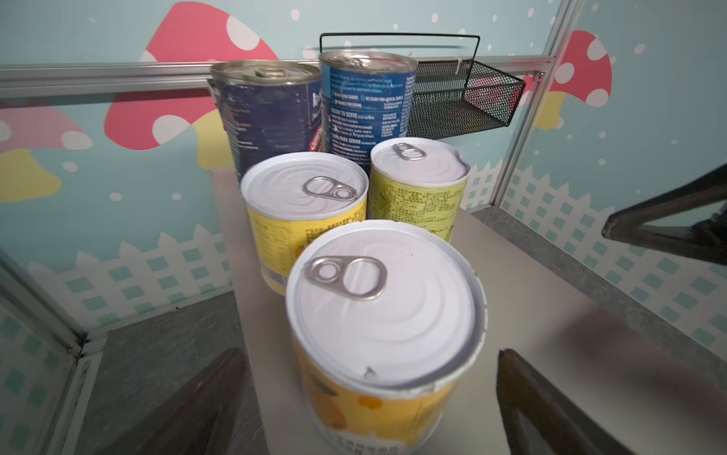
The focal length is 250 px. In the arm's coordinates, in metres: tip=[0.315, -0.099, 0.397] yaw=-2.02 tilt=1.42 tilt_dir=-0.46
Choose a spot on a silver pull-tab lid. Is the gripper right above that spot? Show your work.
Silver pull-tab lid: at (326, 269)
Going straight down, the gripper lands at: (366, 366)
Gap right in the image ≈ -0.016 m
Gap up in the image ≈ 0.027 m
Image right, in the arm's axes = (cos(yaw), sin(yaw)) = (cos(-2.02), sin(-2.02)) = (-0.434, -0.901)
Image up, in the arm's axes = (-sin(yaw), cos(yaw)) = (0.901, -0.434)
Move = gap right × image right + gap up × image up = -0.016 × (-0.434, -0.901) + 0.027 × (0.901, -0.434) = (0.031, 0.003) m
Goal = tip + move = (0.315, -0.099) + (0.031, 0.003) = (0.346, -0.096) m
Distance to move = √(0.031² + 0.003²) = 0.031 m
Lined up (within 0.02 m)? 0.031 ≥ 0.02, so no
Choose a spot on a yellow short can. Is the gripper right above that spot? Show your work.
Yellow short can: at (304, 192)
Going straight down, the gripper lands at: (366, 366)
Gap right in the image ≈ -0.037 m
Gap up in the image ≈ 0.083 m
Image right, in the arm's axes = (cos(yaw), sin(yaw)) = (cos(-2.02), sin(-2.02)) = (-0.434, -0.901)
Image up, in the arm's axes = (-sin(yaw), cos(yaw)) = (0.901, -0.434)
Move = gap right × image right + gap up × image up = -0.037 × (-0.434, -0.901) + 0.083 × (0.901, -0.434) = (0.091, -0.003) m
Goal = tip + move = (0.315, -0.099) + (0.091, -0.003) = (0.406, -0.102) m
Distance to move = √(0.091² + (-0.003)²) = 0.091 m
Lined up (within 0.02 m)? 0.091 ≥ 0.02, so no
